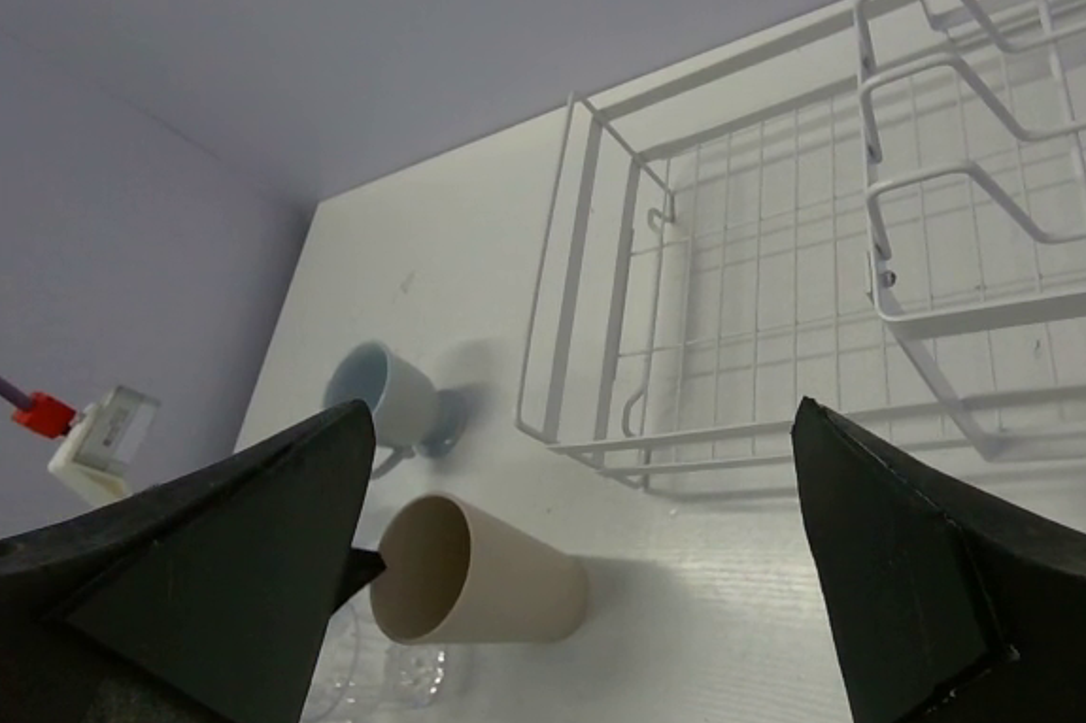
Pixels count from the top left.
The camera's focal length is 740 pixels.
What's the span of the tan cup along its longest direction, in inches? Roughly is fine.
5 in.
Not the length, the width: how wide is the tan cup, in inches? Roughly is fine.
3 in.
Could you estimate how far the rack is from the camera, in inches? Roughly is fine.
21 in.
